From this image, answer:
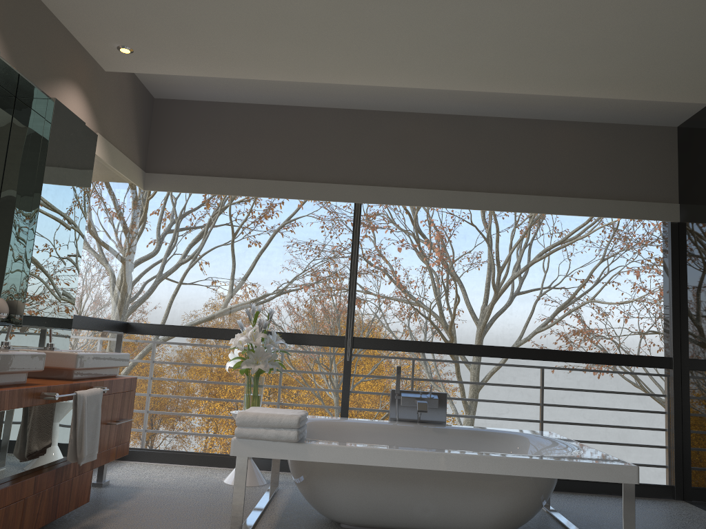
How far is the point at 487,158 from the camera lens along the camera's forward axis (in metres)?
5.11

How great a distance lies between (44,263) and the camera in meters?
3.57

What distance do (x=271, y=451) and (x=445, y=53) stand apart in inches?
98.4

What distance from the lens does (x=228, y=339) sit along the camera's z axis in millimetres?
4939

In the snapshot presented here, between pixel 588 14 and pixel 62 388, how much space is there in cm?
327

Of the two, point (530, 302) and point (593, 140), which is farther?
point (530, 302)

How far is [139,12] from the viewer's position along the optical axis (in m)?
3.48

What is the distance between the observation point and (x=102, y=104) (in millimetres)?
4259

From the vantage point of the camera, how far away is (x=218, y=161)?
5.14 meters

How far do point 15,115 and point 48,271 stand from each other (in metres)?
0.93

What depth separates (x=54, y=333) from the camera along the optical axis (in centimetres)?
376

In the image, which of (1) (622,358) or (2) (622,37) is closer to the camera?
(2) (622,37)

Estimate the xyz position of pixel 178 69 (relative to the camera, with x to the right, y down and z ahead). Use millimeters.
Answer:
(-1190, -1289, 4178)

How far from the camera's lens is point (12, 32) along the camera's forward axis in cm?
317

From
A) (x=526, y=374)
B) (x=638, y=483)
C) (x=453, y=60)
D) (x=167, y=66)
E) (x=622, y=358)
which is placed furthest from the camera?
(x=526, y=374)

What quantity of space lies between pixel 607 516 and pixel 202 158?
4041 millimetres

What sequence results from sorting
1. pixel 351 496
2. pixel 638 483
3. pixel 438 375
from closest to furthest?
pixel 638 483 < pixel 351 496 < pixel 438 375

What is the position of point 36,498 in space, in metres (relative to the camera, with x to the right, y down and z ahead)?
(-1.44, 1.09, 2.77)

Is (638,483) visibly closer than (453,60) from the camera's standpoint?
Yes

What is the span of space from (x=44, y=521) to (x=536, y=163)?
13.9 ft

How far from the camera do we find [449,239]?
16724 millimetres

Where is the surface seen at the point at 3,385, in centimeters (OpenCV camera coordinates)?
(-152, 55, 266)

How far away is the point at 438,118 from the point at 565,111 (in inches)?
40.0
